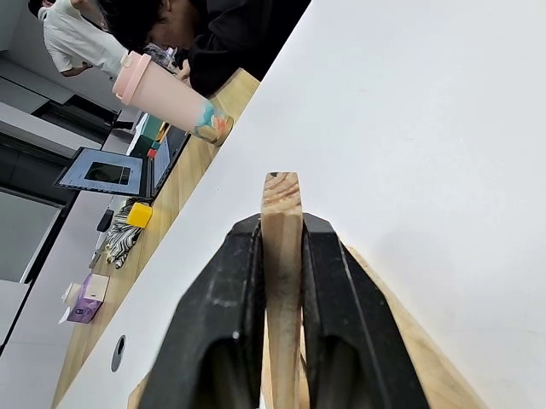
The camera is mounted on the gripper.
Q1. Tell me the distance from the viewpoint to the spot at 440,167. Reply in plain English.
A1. About 16.0 cm from the camera.

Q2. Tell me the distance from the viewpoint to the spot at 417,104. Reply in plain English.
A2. About 18.9 cm from the camera.

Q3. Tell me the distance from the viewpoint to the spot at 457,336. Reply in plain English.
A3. About 12.3 cm from the camera.

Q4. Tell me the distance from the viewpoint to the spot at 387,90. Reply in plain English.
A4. About 21.5 cm from the camera.

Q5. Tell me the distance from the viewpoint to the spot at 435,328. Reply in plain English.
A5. About 13.1 cm from the camera.

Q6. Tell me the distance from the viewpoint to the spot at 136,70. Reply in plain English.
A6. About 39.0 cm from the camera.

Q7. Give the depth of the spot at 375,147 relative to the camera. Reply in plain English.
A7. Roughly 20.3 cm from the viewpoint.

